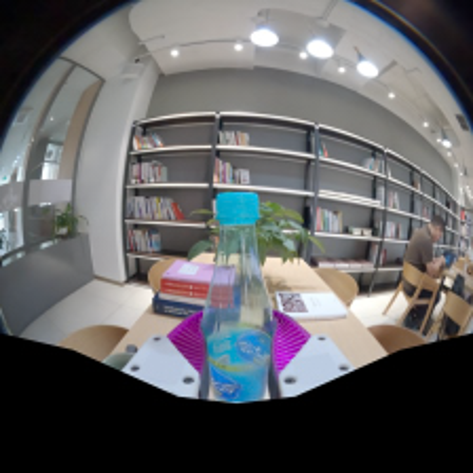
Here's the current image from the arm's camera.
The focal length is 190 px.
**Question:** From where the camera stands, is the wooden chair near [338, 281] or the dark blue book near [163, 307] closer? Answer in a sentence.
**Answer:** That's the dark blue book.

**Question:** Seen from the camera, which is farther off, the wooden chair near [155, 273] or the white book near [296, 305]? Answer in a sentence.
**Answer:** It would be the wooden chair.

